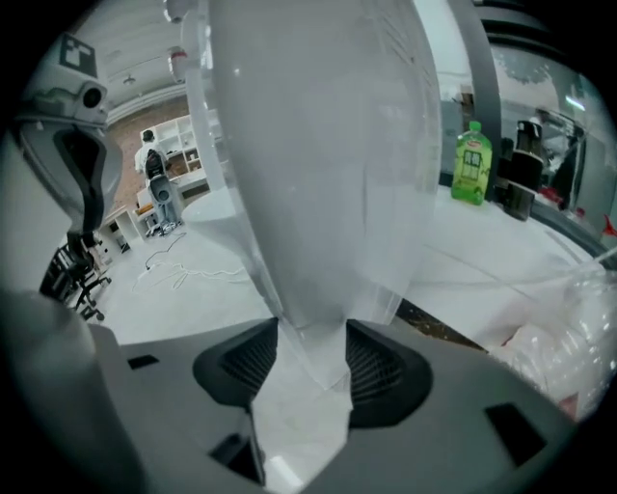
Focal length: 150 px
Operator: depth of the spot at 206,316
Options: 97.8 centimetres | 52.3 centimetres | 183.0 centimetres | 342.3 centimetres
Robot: 52.3 centimetres
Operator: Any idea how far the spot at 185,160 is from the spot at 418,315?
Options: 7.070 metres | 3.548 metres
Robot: 3.548 metres
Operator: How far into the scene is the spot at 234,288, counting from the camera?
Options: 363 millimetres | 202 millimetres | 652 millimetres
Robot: 652 millimetres
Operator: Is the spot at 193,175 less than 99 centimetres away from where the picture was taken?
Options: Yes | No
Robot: No
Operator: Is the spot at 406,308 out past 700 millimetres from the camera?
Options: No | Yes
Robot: No
